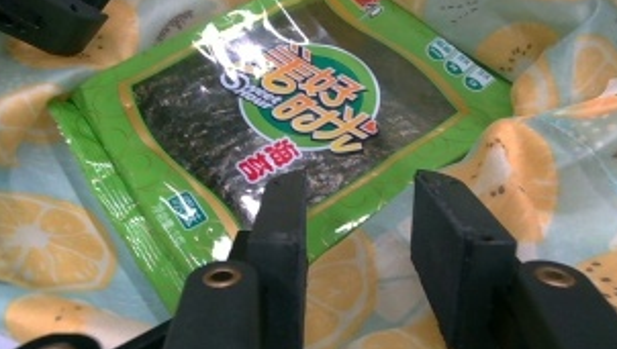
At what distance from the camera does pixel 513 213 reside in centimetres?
9.5

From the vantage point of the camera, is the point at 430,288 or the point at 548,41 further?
the point at 548,41

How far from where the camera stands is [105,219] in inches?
5.43

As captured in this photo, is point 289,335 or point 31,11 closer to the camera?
point 289,335

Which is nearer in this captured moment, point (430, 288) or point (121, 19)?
point (430, 288)

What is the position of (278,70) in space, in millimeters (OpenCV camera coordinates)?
(-11, -38, 164)

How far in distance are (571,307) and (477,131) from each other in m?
0.096

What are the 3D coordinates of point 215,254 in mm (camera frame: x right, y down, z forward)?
(-26, 22, 125)

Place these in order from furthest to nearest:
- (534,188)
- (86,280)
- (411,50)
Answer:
(411,50) > (86,280) > (534,188)

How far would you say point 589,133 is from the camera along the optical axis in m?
0.099

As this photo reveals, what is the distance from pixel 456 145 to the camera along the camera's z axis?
0.473 ft

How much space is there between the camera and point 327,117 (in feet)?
0.501

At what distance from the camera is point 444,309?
0.251ft

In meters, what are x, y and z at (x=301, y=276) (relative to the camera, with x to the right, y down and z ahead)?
(-0.001, 0.016, 0.072)

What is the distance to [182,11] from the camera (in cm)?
17.7

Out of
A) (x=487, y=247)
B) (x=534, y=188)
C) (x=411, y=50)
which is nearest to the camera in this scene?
(x=487, y=247)

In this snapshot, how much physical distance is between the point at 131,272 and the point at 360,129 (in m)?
0.084

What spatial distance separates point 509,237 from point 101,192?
0.118 meters

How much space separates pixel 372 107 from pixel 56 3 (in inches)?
4.26

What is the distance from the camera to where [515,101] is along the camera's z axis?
0.141 m

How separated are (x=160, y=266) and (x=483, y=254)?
9.2 centimetres

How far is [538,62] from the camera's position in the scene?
13.8cm
